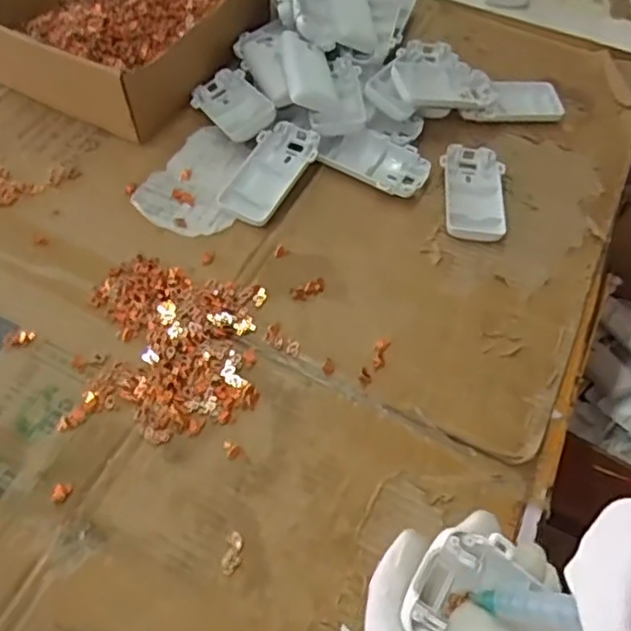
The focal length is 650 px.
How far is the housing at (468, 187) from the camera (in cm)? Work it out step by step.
Edge pixels: (472, 148), (473, 241)
True size ≈ 7.5 cm
Size in the image = √((473 - 472)² + (241 - 148)²) = 93 px
Depth = focal length · true size / size in the image = 650 · 7.5 / 93 = 52.4 cm
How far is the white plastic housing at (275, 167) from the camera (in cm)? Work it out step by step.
Edge pixels: (310, 129), (240, 221)
True size ≈ 9.2 cm
Size in the image = √((310 - 240)² + (221 - 129)²) = 116 px
Depth = focal length · true size / size in the image = 650 · 9.2 / 116 = 51.6 cm
